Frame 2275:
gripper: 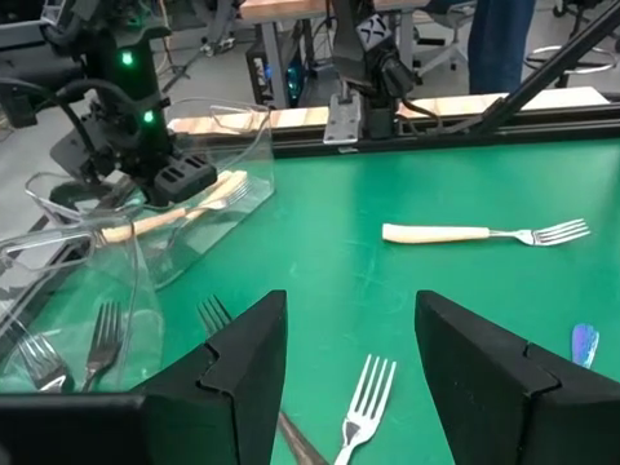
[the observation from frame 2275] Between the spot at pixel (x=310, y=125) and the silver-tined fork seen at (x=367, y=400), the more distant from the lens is the spot at pixel (x=310, y=125).
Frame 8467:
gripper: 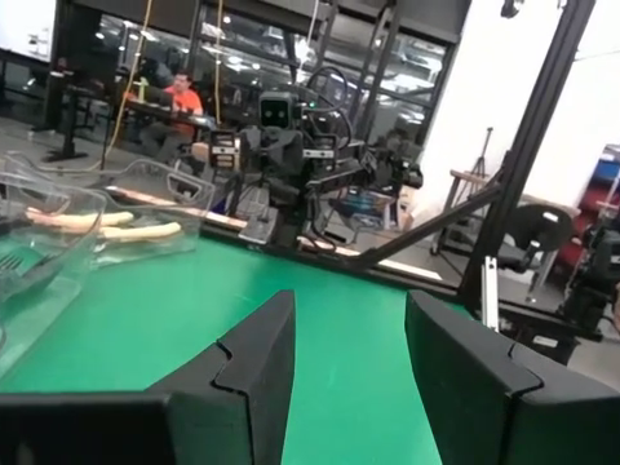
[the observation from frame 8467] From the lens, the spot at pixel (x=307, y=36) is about 453.6 cm away.
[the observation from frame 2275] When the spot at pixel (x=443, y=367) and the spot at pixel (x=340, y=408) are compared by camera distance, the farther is the spot at pixel (x=340, y=408).
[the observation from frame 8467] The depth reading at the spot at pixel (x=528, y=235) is 240.2 cm.
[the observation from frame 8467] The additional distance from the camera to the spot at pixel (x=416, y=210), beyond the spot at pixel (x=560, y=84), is 417.8 cm.
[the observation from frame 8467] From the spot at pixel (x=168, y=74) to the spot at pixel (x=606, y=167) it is 448.4 cm.
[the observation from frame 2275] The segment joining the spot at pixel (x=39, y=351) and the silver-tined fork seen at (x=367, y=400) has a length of 30.1 cm.
